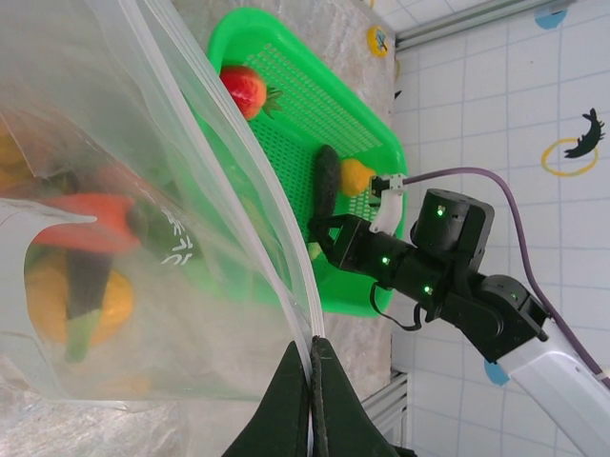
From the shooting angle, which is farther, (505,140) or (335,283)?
(505,140)

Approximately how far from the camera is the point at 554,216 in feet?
2.14

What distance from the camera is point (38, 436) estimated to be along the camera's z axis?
0.29 meters

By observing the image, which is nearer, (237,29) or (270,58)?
(237,29)

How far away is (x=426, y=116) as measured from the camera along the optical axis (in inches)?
31.50

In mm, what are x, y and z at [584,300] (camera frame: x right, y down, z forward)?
(474, 118, 624)

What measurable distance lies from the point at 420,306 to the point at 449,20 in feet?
2.05

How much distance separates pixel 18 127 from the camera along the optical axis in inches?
10.68

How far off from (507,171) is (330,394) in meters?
0.75

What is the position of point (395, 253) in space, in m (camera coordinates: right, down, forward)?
(0.103, 0.026, 0.422)

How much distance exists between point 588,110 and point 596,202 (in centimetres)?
15.6

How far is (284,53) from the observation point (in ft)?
1.22

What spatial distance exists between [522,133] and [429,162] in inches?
7.06

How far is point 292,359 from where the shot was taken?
0.262 feet

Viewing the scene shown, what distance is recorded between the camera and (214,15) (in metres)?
0.42

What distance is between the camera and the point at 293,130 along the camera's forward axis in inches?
19.81

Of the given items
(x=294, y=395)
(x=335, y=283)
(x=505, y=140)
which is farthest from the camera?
(x=505, y=140)

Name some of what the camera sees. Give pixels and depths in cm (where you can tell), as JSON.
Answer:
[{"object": "bag", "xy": [144, 144]}, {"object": "zipper", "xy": [315, 307]}, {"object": "orange citrus", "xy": [114, 302]}, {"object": "basket", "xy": [315, 106], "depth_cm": 45.3}]
